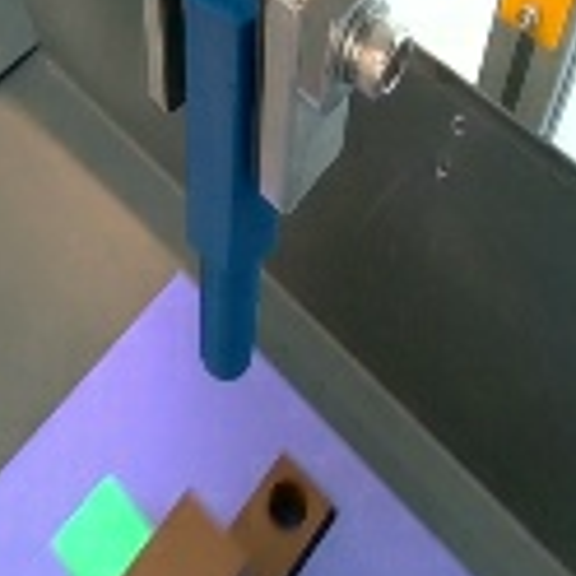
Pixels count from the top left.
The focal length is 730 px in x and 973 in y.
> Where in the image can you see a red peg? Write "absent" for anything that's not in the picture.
absent
> Depth reading at the blue peg @ (229, 141) (m)? Write "absent" for anything that's not in the picture.
0.145
> What is the distance between point (536, 141) and point (281, 169), measured point to point (m)?
0.229
> please estimate depth for point (85, 517)
Report lengths in m.
0.285
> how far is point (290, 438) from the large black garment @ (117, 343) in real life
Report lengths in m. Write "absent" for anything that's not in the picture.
absent
